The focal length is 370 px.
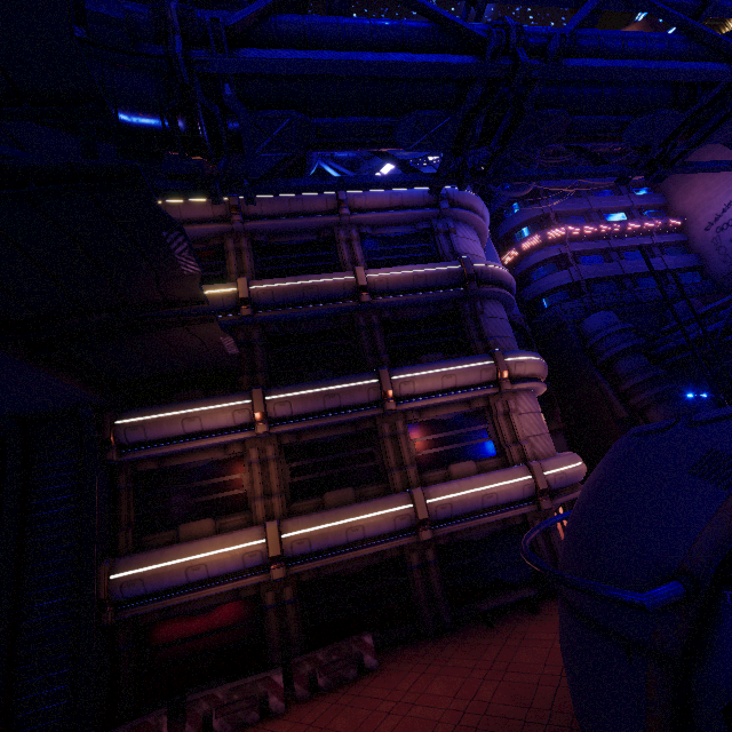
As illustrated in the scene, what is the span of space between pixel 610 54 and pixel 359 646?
50.3 ft

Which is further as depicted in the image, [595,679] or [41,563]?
[41,563]

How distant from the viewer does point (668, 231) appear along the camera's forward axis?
37250mm

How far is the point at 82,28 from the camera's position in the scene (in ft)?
14.4

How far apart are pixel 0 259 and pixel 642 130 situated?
1245 cm

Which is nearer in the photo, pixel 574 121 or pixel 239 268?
pixel 574 121

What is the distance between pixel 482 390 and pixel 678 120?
9.85 meters

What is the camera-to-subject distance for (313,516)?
40.8 ft

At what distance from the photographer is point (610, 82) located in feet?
24.4

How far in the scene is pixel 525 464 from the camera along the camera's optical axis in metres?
14.2

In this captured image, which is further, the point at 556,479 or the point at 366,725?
the point at 556,479

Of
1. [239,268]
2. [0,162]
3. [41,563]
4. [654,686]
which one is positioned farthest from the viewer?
[239,268]

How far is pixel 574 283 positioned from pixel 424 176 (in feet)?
103

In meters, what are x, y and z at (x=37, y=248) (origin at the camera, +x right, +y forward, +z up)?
(-5.67, 6.32, 2.02)

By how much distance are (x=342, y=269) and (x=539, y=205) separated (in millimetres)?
28494

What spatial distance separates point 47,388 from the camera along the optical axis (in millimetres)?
10016

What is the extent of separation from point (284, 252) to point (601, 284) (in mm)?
30780

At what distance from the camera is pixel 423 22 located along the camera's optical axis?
5625 mm

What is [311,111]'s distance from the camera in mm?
6332

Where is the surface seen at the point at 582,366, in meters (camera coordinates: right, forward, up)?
(14.61, 24.67, -0.04)

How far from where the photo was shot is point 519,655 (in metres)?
9.91

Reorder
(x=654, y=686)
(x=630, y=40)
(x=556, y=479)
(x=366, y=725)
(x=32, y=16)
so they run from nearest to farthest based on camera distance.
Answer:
(x=654, y=686)
(x=32, y=16)
(x=630, y=40)
(x=366, y=725)
(x=556, y=479)

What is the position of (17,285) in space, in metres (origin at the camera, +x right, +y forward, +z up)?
(-6.65, 6.99, 1.54)
